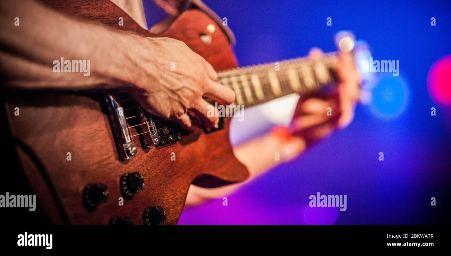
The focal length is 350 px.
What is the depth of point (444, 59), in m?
0.787
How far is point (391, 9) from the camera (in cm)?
76.4
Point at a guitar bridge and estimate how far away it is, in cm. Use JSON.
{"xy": [120, 129], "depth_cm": 44.2}
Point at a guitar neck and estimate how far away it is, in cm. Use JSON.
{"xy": [279, 79], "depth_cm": 66.4}
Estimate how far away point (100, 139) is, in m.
0.434
